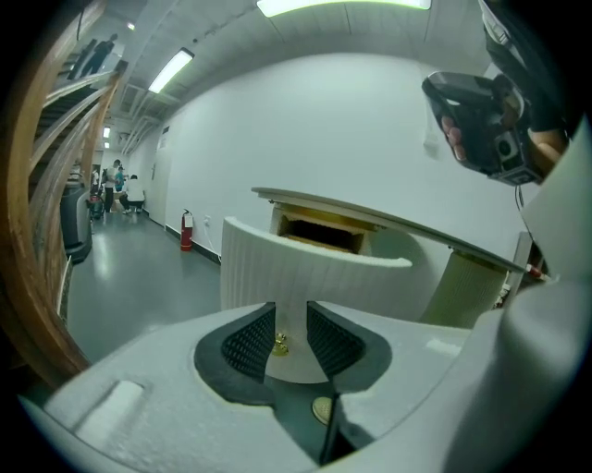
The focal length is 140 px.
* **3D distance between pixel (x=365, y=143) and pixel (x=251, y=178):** 890 millimeters
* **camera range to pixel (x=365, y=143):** 740 millimeters
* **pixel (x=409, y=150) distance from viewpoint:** 644 millimeters
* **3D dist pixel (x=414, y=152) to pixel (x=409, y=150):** 40 millimeters
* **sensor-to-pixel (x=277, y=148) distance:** 963 millimeters
